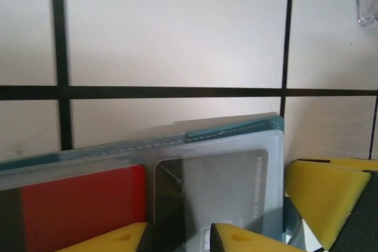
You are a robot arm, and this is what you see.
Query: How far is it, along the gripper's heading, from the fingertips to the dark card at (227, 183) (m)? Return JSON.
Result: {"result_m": 0.02}
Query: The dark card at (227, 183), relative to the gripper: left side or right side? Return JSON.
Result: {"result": "right"}
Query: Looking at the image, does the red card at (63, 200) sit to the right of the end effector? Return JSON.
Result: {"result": false}
